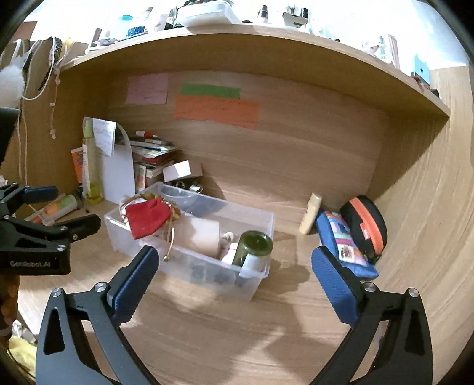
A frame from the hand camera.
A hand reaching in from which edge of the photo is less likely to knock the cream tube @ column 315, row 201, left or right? left
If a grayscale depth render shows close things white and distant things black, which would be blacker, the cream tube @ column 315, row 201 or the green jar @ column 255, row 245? the cream tube
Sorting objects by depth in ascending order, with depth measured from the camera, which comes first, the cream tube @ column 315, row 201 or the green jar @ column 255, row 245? the green jar
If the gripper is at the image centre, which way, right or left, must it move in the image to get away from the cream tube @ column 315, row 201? left
